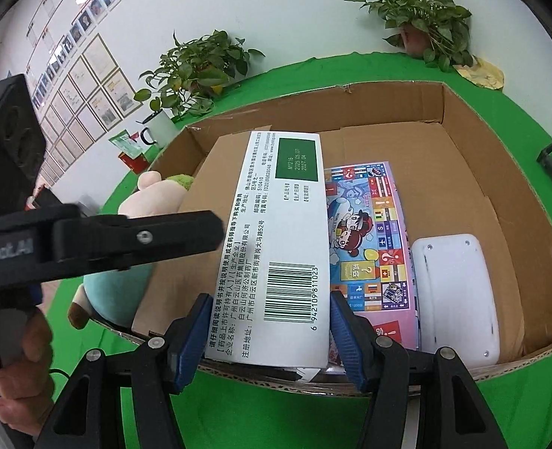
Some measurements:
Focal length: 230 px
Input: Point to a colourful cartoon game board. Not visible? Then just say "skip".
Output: 367,238
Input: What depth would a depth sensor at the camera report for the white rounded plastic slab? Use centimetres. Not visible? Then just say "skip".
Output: 10.1
